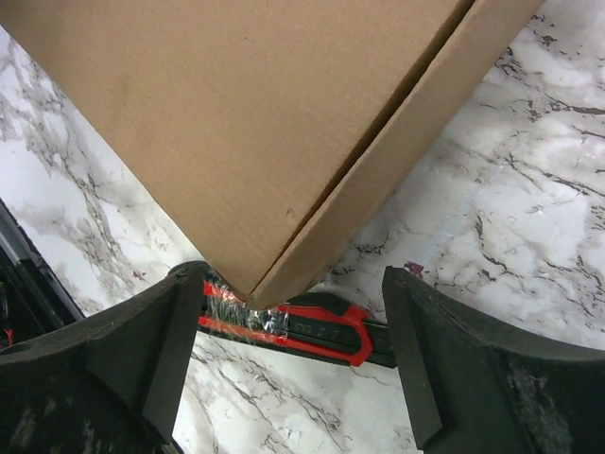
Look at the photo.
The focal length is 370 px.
Q1. Is the point at (371, 261) or is the point at (108, 346) the farther one from the camera?
[A] the point at (371, 261) [B] the point at (108, 346)
A1. A

Q2. So how far away from us is the point at (67, 68) in this picture?
[A] 32.6 cm [B] 19.5 cm [C] 7.0 cm [D] 11.7 cm
A2. B

Q3. Depth of the point at (77, 189) from the viewer?
[A] 30.3 cm [B] 15.1 cm
A3. A

Q4. From where this photo was taken, how far away is the point at (381, 167)?
[A] 13.4 cm [B] 6.8 cm [C] 26.6 cm
A4. A

